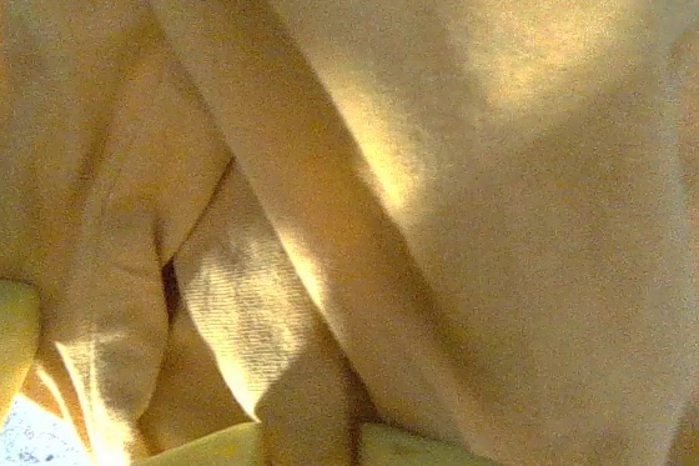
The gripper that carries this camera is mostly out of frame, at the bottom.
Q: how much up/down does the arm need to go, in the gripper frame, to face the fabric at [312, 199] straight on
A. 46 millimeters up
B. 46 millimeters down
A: A.
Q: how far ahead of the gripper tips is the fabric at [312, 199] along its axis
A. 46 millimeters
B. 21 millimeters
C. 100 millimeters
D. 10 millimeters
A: D.
